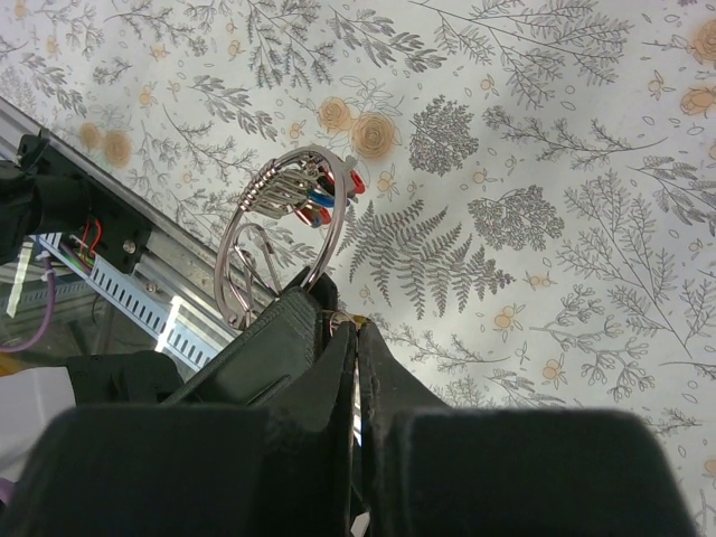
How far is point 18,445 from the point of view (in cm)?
21.7

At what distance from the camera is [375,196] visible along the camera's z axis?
0.388 metres

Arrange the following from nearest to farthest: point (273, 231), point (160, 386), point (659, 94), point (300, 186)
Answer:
point (300, 186) → point (160, 386) → point (659, 94) → point (273, 231)

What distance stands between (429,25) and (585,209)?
0.631ft

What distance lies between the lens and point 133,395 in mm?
248

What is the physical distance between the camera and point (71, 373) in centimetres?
25.2

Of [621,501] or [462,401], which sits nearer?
[621,501]

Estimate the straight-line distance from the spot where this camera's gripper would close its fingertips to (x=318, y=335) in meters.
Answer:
0.016

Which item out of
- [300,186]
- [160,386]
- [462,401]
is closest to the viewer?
[300,186]

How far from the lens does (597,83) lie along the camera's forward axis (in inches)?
12.58

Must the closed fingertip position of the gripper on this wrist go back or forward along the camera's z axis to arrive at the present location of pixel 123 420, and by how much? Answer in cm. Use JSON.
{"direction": "back", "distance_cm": 11.6}

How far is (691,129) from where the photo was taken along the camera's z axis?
0.306 m

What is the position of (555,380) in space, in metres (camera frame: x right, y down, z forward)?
(0.163, 0.090, 0.366)

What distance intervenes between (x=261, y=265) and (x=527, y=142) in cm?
26.7

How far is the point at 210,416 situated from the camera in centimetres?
3.4

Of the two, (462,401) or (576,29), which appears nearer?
(576,29)

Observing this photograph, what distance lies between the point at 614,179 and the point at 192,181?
0.384m

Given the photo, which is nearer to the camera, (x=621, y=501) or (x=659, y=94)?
(x=621, y=501)

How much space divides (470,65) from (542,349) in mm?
239

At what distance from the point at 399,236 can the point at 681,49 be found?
241mm

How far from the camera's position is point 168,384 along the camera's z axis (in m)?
0.262

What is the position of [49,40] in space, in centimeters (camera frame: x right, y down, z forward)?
(-34.3, -25.6, 47.5)

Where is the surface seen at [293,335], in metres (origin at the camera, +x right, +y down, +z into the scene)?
(-0.024, 0.022, 0.156)

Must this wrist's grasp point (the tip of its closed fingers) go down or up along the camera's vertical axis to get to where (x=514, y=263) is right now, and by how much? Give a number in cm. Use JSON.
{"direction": "up", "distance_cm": 2.7}

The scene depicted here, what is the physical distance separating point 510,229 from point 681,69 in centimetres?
15.7

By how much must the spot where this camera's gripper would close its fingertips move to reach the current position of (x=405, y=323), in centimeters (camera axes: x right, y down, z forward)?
(4.0, 2.7, 25.1)

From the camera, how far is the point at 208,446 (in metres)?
0.032
